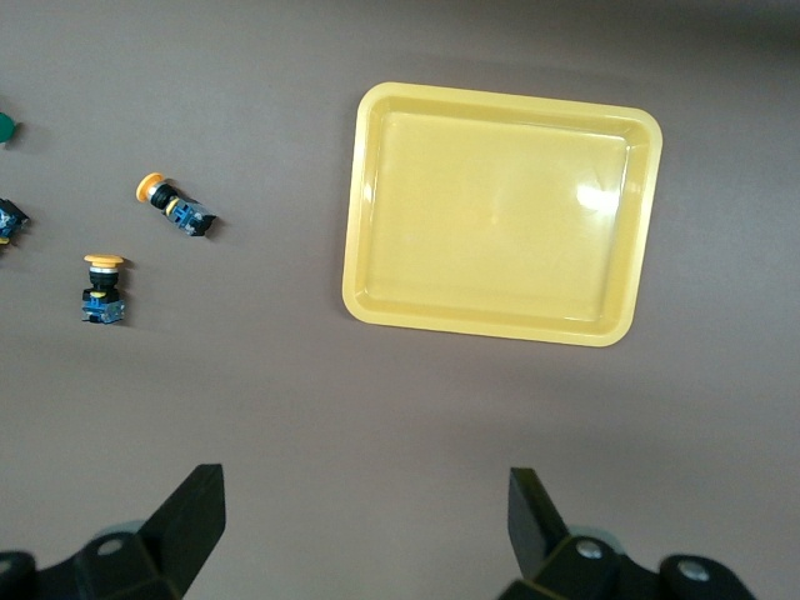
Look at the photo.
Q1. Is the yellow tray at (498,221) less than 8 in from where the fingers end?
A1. no

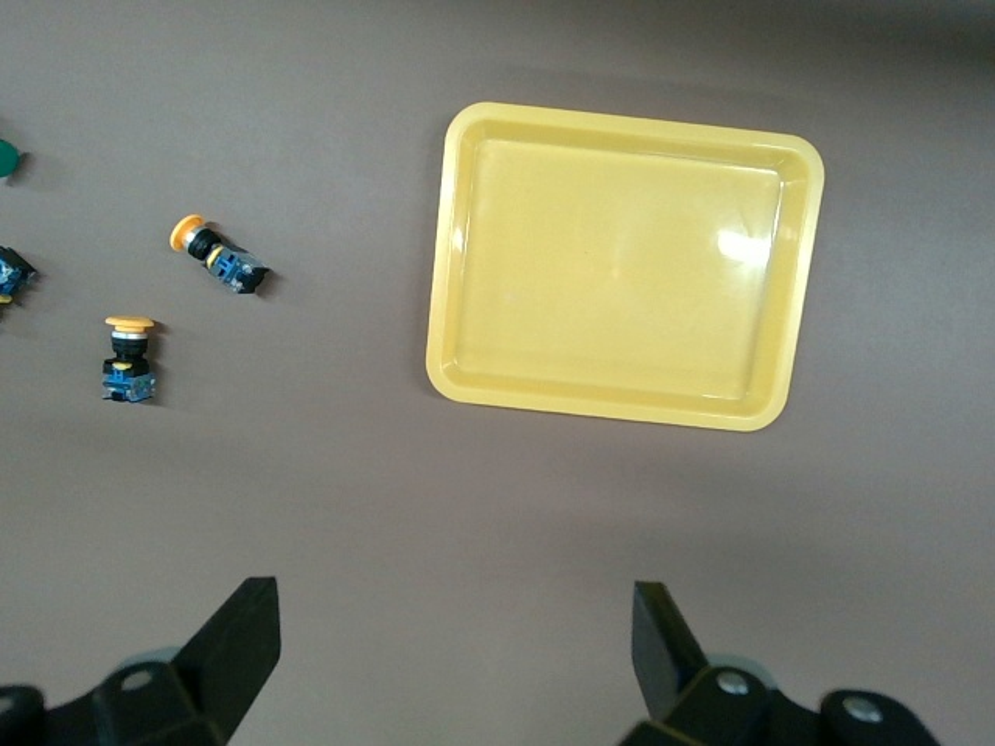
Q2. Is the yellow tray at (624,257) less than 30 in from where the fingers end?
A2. yes

